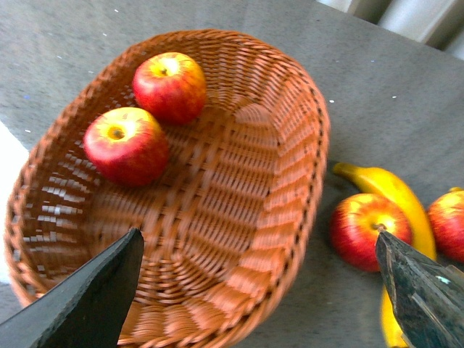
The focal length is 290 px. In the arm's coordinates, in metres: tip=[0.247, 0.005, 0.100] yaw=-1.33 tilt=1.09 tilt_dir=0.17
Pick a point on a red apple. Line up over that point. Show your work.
Red apple: at (125, 141)
Spot straight below the gripper: (210, 305)
Error right in the picture ≈ -0.083 m
Error up in the picture ≈ 0.117 m
Picture right, in the arm's axes = (cos(yaw), sin(yaw)) = (cos(-1.33), sin(-1.33)) = (0.238, -0.971)
Picture up, in the arm's axes = (-sin(yaw), cos(yaw)) = (0.971, 0.238)
Move = error right × picture right + error up × picture up = -0.083 × (0.238, -0.971) + 0.117 × (0.971, 0.238) = (0.094, 0.108) m
Target = tip + move = (0.247, 0.005) + (0.094, 0.108) = (0.341, 0.113) m
Distance to move = √(0.094² + 0.108²) = 0.143 m
Lined up before moving (within 0.02 m)? 0.143 ≥ 0.02, so no
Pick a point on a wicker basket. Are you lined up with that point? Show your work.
Wicker basket: at (225, 220)
Spot straight below the gripper: (210, 305)
Error right in the picture ≈ 0.011 m
Error up in the picture ≈ 0.079 m
Picture right, in the arm's axes = (cos(yaw), sin(yaw)) = (cos(-1.33), sin(-1.33)) = (0.238, -0.971)
Picture up, in the arm's axes = (-sin(yaw), cos(yaw)) = (0.971, 0.238)
Move = error right × picture right + error up × picture up = 0.011 × (0.238, -0.971) + 0.079 × (0.971, 0.238) = (0.079, 0.008) m
Target = tip + move = (0.247, 0.005) + (0.079, 0.008) = (0.326, 0.013) m
Distance to move = √(0.079² + 0.008²) = 0.079 m
Lined up (within 0.02 m)? 0.079 ≥ 0.02, so no
